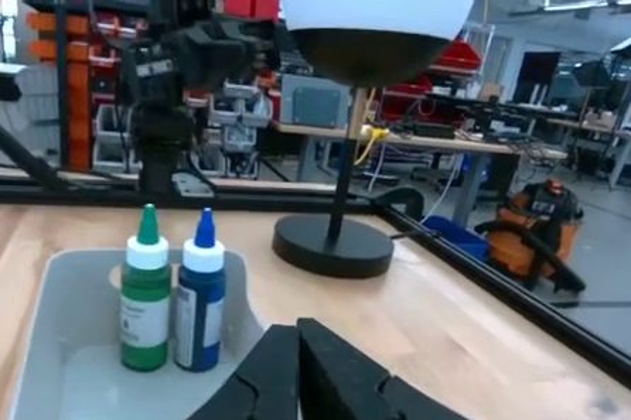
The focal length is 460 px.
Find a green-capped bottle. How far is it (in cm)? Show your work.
Location: (146, 269)
Edge pixels: (143, 371), (149, 205)
Size in pixels = sqrt((149 - 143)^2 + (371 - 205)^2) = 166 px
Real size ≈ 11.9 cm
Distance = focal length * real size / size in pixels = 460 * 11.9 / 166 = 33.0 cm
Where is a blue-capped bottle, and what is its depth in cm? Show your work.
Location: (203, 277)
Edge pixels: (195, 371), (207, 207)
Size in pixels = sqrt((207 - 195)^2 + (371 - 207)^2) = 164 px
Real size ≈ 11.9 cm
Distance = focal length * real size / size in pixels = 460 * 11.9 / 164 = 33.4 cm
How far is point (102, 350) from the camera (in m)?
0.347
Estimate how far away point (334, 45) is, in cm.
45.7
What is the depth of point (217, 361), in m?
0.345
